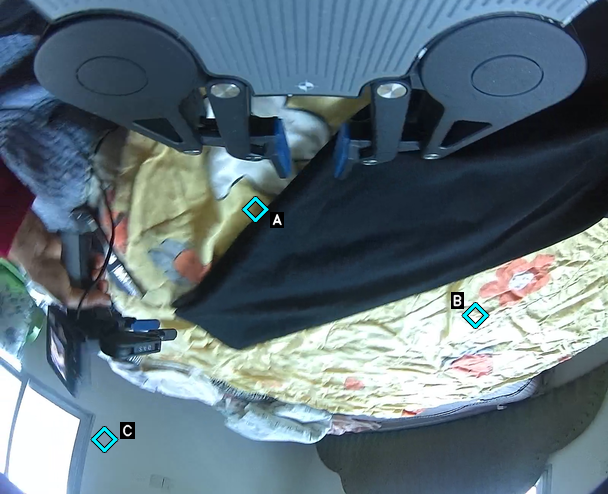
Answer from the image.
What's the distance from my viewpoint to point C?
Roughly 43.6 inches.

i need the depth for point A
9.0 inches, roughly.

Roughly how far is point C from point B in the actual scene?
Around 82.2 inches.

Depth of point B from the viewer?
Estimated at 11.9 inches.

